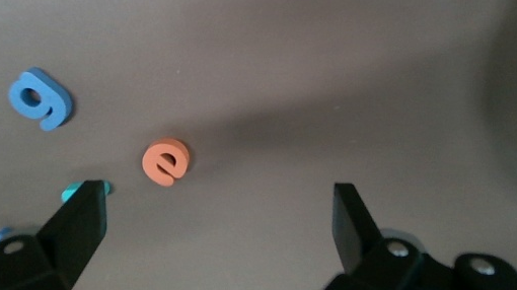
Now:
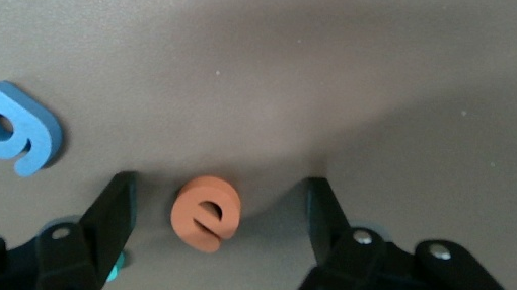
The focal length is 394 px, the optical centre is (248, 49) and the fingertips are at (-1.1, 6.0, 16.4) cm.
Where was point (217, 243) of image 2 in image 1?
[172, 180]
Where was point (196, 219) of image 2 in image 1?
[158, 164]
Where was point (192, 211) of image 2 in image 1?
[155, 159]
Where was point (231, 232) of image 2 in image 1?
[181, 174]
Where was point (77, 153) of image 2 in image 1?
[83, 117]
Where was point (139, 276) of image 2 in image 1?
[119, 199]
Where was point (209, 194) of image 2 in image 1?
[167, 149]
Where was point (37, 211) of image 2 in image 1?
[52, 154]
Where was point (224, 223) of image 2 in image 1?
[177, 168]
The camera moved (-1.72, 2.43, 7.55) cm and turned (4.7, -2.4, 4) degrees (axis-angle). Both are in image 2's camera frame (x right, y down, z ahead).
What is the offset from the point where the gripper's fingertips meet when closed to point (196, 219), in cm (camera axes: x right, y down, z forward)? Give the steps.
In image 1: (158, 164)
Lens distortion: small
With the camera's turn undone = (158, 164) rotated by (-4.7, 2.4, -4) degrees = (182, 204)
Disparity in y = 204 - 219 = -15 px
Pixels from centre = 204 - 49 = 155 px
Depth = (focal length × move down - pixels from centre × move ahead) / disparity = (394 × 2.43 - 155 × 7.55) / (-15) = (957.42 - 1170.25) / (-15) = -212.83 / (-15) = 14.2 cm
Right of the camera = (x - centre x) × depth / focal length = (196 - 248) × 14.2 / 394 = -1.9 cm
Down from the camera = (y - centre y) × depth / focal length = (219 - 49) × 14.2 / 394 = 6.1 cm
Offset = (right, down, depth) - fingertips = (-1.9, 6.1, 14.2) - (-1.1, 6.0, 16.4) = (-0.8, 0.1, -2.2) cm
Would closing now pinch that exact spot? yes
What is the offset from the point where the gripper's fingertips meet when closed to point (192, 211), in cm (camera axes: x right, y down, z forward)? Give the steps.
In image 1: (155, 159)
Lens distortion: small, but the shift is too small to rely on once the turn is undone
Depth by eye ≈ 14.4 cm
Right of the camera = (x - centre x) × depth / focal length = (192 - 248) × 14.4 / 394 = -2.0 cm
Down from the camera = (y - centre y) × depth / focal length = (211 - 49) × 14.4 / 394 = 5.9 cm
Offset = (right, down, depth) - fingertips = (-2.0, 5.9, 14.4) - (-1.1, 6.0, 16.4) = (-0.9, -0.1, -2.0) cm
Would closing now pinch that exact spot? yes
